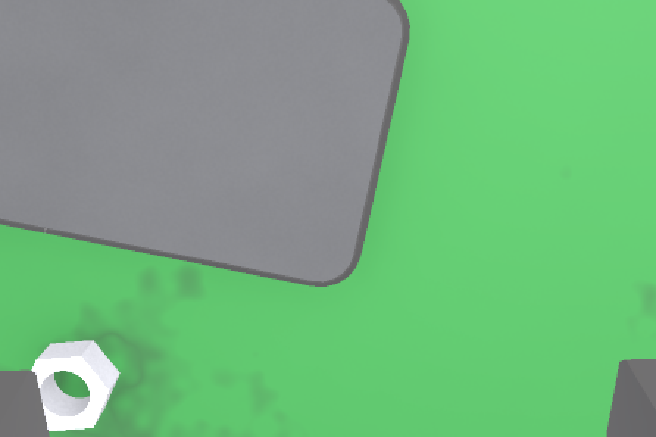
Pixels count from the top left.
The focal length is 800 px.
To be level with the phone, the gripper must still advance 10.8 cm.
The three-part move needed to put the fingertips on the spot at (149, 40) is 4.0 cm left, 1.0 cm up and 11.1 cm forward.
With respect to the fingers, the nut is located on the left.
The gap from the gripper tips to the spot at (466, 103) is around 11.9 cm.
